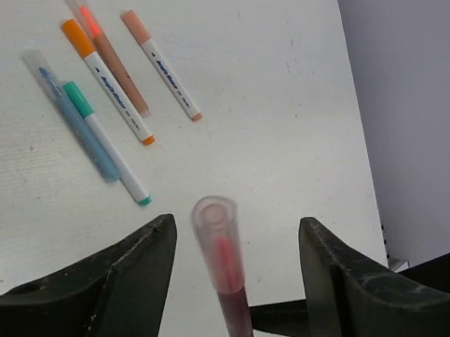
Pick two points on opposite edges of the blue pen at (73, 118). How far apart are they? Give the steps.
Real size ≈ 12.1 cm
Opposite edges: (28, 51), (115, 180)
Apparent size = √((115 - 28)² + (180 - 51)²) = 156 px
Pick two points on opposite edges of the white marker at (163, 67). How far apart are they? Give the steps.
Real size ≈ 12.2 cm
Opposite edges: (126, 12), (198, 119)
Apparent size = √((198 - 126)² + (119 - 12)²) = 129 px
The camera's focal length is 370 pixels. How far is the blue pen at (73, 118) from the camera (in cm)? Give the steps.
Depth = focal length · real size / apparent size = 370 · 12.1 / 156 = 28.7 cm
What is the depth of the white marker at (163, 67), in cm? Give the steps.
Depth = focal length · real size / apparent size = 370 · 12.2 / 129 = 35.0 cm
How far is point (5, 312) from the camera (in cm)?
4.8
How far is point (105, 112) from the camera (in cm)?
32.5
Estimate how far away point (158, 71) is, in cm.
36.5
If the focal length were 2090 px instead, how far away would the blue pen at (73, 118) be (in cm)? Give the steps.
Depth = focal length · real size / apparent size = 2090 · 12.1 / 156 = 162.1 cm
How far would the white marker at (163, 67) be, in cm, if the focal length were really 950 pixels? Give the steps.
Depth = focal length · real size / apparent size = 950 · 12.2 / 129 = 89.8 cm
